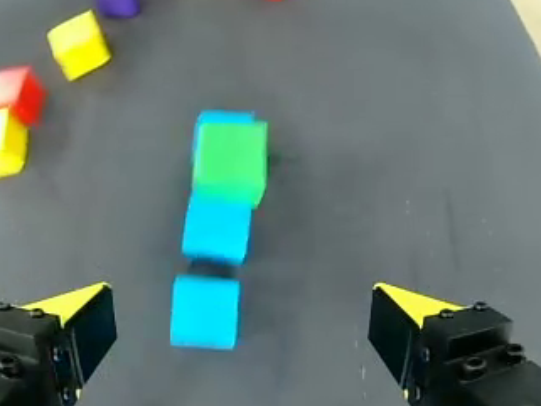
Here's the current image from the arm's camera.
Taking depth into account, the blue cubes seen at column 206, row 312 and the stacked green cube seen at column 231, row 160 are 7 centimetres apart.
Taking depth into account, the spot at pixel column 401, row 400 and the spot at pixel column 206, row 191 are 17 centimetres apart.
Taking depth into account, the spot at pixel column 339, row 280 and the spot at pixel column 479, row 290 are 10 centimetres apart.
